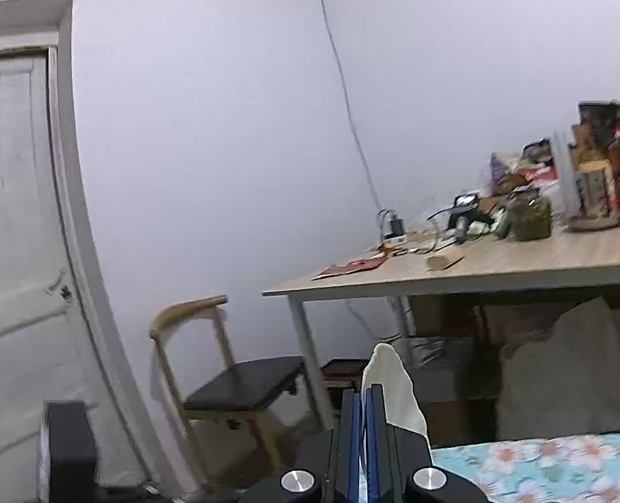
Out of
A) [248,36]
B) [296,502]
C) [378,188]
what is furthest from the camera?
[378,188]

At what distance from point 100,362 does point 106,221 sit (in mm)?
576

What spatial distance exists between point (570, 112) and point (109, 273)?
2066 mm

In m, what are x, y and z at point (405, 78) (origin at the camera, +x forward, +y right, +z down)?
(2.121, 0.512, -1.001)

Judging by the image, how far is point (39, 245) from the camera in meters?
1.343

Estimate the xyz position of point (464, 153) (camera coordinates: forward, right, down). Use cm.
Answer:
(197.9, 79.0, -53.3)

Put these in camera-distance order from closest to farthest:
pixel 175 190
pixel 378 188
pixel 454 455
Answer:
1. pixel 454 455
2. pixel 175 190
3. pixel 378 188

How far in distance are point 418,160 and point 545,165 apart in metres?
0.793

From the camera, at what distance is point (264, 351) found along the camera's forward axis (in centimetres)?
172.0

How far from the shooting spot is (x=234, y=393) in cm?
124.1

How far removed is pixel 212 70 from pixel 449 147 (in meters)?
1.259

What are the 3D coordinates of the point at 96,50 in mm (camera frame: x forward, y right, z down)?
(1308, -861, -815)

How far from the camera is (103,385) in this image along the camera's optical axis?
144.3 centimetres

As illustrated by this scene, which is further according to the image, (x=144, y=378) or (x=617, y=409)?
(x=144, y=378)

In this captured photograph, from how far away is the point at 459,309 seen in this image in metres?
1.721

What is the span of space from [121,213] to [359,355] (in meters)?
1.417

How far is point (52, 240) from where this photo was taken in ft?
4.536

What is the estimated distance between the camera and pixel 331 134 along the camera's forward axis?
2271 mm

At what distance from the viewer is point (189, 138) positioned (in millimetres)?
1603

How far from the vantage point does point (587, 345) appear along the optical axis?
1044 millimetres

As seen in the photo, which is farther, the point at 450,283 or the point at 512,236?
the point at 512,236

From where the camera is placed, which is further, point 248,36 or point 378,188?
point 378,188

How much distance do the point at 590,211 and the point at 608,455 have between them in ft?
2.543
